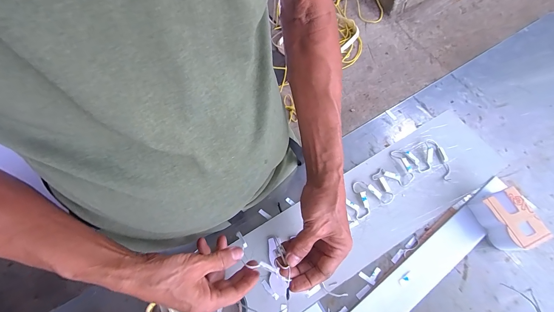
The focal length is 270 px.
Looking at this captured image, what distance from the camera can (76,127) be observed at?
212 millimetres

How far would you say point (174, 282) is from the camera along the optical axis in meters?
0.299

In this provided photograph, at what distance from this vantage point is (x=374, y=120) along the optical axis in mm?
538

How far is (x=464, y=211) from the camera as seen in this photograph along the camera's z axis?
453mm

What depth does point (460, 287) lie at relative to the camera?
412mm

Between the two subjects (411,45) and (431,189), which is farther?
(411,45)

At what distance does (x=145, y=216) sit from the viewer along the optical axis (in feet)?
0.889

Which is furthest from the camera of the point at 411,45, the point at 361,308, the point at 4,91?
the point at 411,45

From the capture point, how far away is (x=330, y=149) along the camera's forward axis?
0.361m

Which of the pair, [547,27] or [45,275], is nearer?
[547,27]

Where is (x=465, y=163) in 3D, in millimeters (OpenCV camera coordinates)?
(332, 13, 488)

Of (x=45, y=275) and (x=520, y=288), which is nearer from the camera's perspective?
(x=520, y=288)

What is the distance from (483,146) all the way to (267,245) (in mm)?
427

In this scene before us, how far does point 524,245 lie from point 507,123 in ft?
0.777

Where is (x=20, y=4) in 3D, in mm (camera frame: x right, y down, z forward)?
(-124, -73, 129)

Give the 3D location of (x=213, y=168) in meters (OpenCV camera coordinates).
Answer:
(-0.062, 0.012, 0.263)

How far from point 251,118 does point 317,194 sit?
136mm

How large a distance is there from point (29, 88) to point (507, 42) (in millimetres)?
819

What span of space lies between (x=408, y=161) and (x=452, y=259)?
16.3cm

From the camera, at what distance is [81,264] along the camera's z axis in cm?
28.2

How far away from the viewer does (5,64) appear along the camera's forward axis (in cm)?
15.2

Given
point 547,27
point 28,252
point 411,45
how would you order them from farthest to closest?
point 411,45 > point 547,27 > point 28,252

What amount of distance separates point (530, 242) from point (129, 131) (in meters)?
0.526
